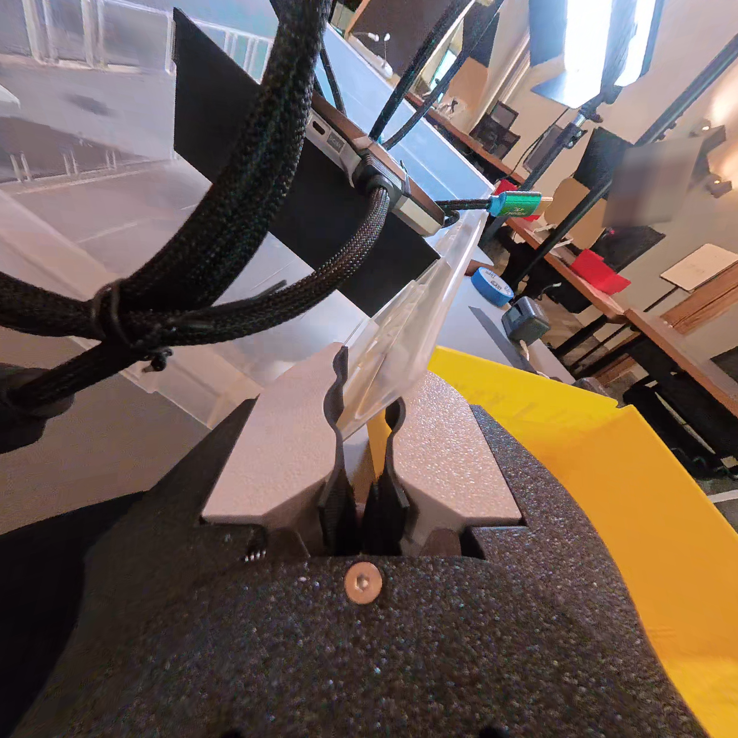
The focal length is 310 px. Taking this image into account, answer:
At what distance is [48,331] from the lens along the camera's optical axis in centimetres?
6.4

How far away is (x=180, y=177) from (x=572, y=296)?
182.5 cm

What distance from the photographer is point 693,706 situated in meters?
0.188

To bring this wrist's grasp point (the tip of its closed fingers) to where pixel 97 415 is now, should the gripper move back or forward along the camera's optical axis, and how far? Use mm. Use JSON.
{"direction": "forward", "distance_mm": 31}

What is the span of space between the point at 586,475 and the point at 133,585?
1.382ft

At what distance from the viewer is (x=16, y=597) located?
0.113m

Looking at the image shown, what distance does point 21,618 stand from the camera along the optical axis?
0.110 metres

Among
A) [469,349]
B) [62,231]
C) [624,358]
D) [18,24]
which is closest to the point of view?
[18,24]

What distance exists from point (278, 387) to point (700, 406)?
1.977m

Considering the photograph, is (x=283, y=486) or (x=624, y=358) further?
(x=624, y=358)

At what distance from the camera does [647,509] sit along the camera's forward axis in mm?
300

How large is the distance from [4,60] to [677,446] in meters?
1.917

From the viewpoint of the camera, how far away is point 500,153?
2862 millimetres

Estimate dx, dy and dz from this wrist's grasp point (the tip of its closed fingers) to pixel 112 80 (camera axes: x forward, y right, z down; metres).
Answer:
(0.022, -0.136, -0.147)

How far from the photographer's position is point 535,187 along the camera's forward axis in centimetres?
390.8

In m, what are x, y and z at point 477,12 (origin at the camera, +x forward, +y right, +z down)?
(1.680, 0.589, -1.932)

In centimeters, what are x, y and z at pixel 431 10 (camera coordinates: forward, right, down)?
(65.7, 13.2, -76.1)

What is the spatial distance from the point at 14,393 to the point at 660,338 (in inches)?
70.27

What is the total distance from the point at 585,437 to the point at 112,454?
0.431 meters

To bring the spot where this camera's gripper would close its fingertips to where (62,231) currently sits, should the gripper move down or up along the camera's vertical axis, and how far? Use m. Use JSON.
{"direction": "up", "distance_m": 0.065}

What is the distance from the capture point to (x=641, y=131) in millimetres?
3536

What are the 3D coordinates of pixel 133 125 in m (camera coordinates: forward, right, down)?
(0.190, -0.144, -0.149)

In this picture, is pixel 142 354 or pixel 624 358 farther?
pixel 624 358

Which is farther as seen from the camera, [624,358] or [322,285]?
[624,358]

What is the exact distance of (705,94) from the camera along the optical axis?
126.43 inches

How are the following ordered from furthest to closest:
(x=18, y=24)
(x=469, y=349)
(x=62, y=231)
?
(x=469, y=349)
(x=62, y=231)
(x=18, y=24)

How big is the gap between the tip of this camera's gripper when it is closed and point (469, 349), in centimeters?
34.6
